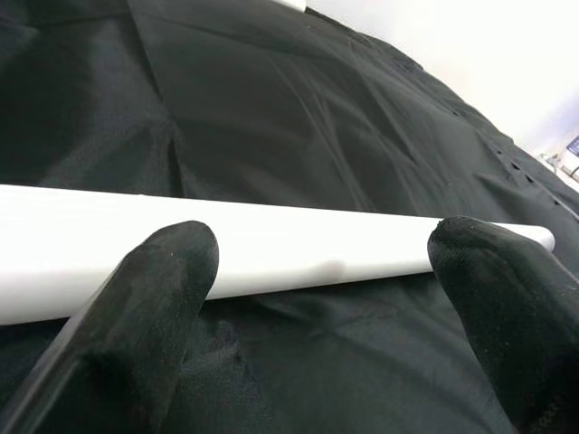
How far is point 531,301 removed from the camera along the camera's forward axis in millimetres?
63

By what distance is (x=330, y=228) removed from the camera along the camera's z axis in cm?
14.9

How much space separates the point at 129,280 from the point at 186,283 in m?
0.013

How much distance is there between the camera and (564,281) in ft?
0.207

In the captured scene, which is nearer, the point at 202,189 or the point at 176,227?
the point at 176,227

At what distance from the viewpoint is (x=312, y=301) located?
16.5cm

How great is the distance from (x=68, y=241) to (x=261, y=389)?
0.078 meters

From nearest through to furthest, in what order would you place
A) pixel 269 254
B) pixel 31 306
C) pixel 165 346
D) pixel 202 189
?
pixel 165 346 < pixel 31 306 < pixel 269 254 < pixel 202 189

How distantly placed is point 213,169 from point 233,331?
94 mm

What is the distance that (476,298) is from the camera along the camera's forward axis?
0.077 meters

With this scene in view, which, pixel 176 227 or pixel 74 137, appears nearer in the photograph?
pixel 176 227

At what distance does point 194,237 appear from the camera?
0.086 metres

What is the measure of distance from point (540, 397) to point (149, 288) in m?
0.070

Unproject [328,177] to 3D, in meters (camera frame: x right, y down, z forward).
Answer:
(0.024, -0.026, 0.247)

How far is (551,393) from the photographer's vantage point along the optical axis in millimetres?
60

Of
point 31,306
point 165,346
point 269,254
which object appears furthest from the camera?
point 269,254

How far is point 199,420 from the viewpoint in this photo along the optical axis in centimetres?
11.2

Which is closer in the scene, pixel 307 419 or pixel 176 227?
pixel 176 227

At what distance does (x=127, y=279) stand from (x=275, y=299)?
0.099 m

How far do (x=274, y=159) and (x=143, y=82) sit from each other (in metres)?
0.096

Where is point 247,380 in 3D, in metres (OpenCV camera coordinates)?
(-0.016, 0.057, 0.127)

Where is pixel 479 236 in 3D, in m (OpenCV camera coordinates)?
(0.041, 0.004, 0.081)

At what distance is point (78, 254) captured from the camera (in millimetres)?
98
